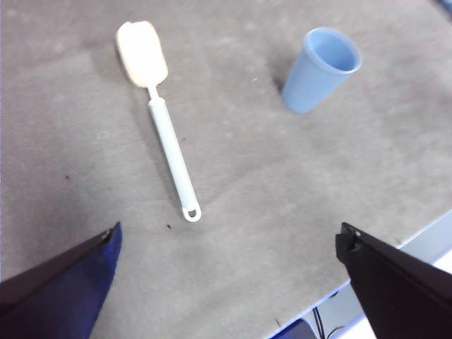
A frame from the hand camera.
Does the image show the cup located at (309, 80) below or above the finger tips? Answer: The cup located at (309, 80) appears above the finger tips in the image.
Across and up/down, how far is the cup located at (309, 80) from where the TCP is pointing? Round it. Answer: 11 cm to the right and 3 cm up, then it's aligned.
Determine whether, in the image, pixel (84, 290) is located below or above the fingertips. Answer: In the image, pixel (84, 290) is below the fingertips.
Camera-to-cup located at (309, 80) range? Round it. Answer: It's 44 cm away.
